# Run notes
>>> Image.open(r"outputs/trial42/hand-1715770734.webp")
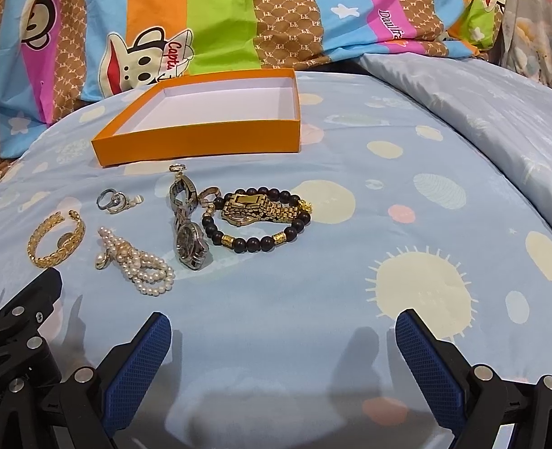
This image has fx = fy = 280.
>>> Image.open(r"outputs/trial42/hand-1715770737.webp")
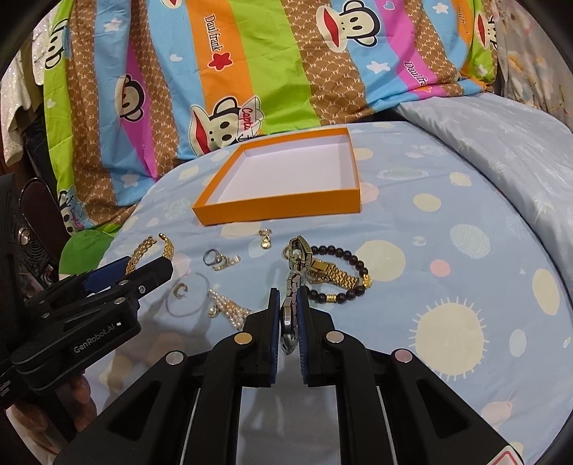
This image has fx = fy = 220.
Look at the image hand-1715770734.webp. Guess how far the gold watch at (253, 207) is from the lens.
About 179 mm.
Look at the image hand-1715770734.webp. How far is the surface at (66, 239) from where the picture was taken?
About 179 mm.
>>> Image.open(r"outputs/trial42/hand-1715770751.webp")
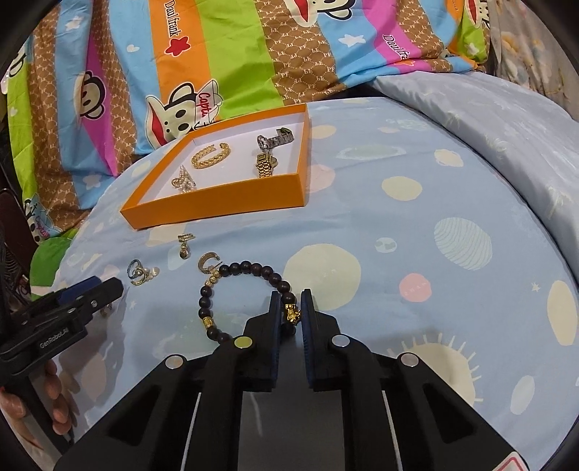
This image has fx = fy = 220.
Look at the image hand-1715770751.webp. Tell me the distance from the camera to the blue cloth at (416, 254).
About 128 mm.
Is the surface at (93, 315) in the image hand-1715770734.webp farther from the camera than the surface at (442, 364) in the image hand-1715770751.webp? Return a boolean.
True
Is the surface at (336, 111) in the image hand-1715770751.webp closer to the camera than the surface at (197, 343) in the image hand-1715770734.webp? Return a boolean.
False
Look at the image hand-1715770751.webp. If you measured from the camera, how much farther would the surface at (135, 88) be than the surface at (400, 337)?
About 268 mm.
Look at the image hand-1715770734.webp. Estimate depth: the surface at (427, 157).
About 243 mm.
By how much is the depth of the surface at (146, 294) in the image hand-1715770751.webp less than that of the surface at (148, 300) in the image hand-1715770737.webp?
61 mm.
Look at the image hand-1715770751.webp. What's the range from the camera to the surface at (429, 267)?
About 120 mm.
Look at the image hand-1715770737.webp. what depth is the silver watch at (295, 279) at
About 145 mm.
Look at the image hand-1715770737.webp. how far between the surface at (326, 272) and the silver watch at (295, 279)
About 44 mm.
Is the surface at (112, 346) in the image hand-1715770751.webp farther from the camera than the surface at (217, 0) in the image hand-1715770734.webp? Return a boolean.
False
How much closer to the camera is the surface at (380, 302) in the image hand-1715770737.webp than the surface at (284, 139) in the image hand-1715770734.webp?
75 mm.
